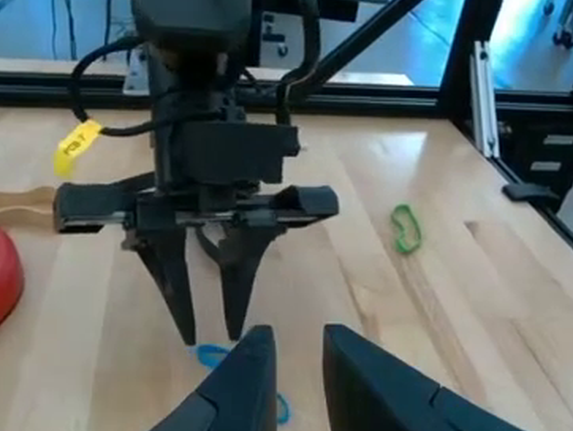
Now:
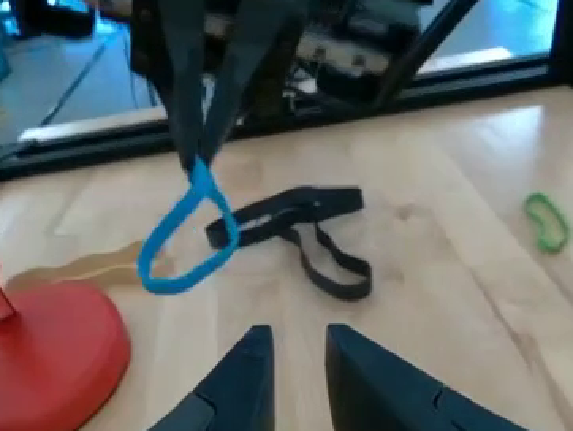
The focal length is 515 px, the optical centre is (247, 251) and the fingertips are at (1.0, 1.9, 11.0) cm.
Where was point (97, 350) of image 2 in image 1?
out of view
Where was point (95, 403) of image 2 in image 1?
out of view
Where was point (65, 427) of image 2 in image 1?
out of view
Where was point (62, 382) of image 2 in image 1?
out of view
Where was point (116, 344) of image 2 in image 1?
[10, 279]
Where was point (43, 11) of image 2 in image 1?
out of view
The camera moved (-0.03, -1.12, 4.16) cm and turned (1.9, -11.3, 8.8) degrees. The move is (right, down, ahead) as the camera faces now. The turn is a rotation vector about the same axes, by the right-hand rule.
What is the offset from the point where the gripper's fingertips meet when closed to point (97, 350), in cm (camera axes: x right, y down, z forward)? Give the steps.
Same point in image 1: out of view, so can't triangulate
Estimated depth ~ 33.8 cm
Right of the camera = (x - centre x) * depth / focal length = (97 - 247) * 33.8 / 515 = -9.8 cm
Down from the camera = (y - centre y) * depth / focal length = (350 - 251) * 33.8 / 515 = 6.5 cm
From the fingertips = (right, down, depth) - fingertips = (-9.8, 6.5, 33.8) - (1.0, 1.9, 11.0) = (-10.8, 4.6, 22.8) cm
Between the fingers? no
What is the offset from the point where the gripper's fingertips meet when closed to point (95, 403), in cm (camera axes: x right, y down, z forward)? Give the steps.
Same point in image 1: out of view, so can't triangulate
Estimated depth ~ 32.5 cm
Right of the camera ~ -9.7 cm
Down from the camera ~ 9.7 cm
From the fingertips = (right, down, depth) - fingertips = (-9.7, 9.7, 32.5) - (1.0, 1.9, 11.0) = (-10.7, 7.8, 21.5) cm
Between the fingers? no
